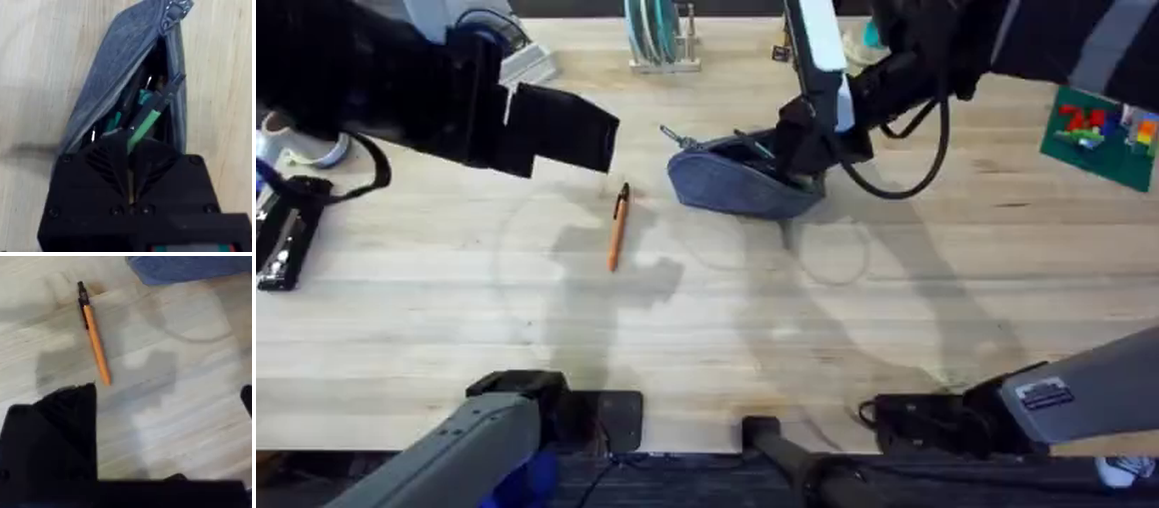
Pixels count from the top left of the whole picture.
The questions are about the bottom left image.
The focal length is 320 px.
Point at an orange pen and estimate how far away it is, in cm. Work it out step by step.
Location: (93, 343)
Edge pixels: (78, 282), (107, 384)
Size in the image = √((107 − 78)² + (384 − 282)²) = 106 px
Real size ≈ 14.3 cm
Distance = focal length × real size ÷ size in the image = 320 × 14.3 ÷ 106 = 43.2 cm
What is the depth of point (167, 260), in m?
0.391
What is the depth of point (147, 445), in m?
0.470
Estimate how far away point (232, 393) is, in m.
0.479
